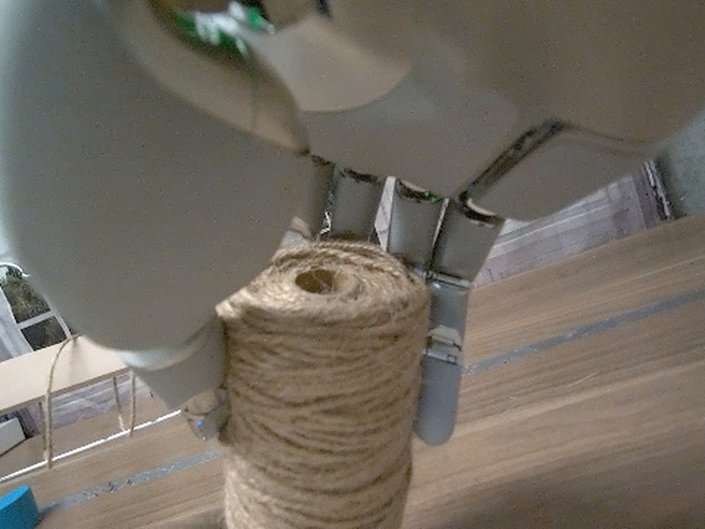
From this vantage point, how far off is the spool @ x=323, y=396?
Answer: 3.5 inches.
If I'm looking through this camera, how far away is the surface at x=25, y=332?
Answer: 23.4 inches.
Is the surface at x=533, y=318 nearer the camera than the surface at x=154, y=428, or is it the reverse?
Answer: The surface at x=533, y=318.
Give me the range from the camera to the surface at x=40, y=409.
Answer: 24.8 inches.
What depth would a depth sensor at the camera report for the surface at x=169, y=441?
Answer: 16.3 inches.
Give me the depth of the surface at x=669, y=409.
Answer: 8.9 inches.
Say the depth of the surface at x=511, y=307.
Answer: 18.2 inches.
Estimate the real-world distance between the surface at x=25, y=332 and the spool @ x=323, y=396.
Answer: 31.7 inches.
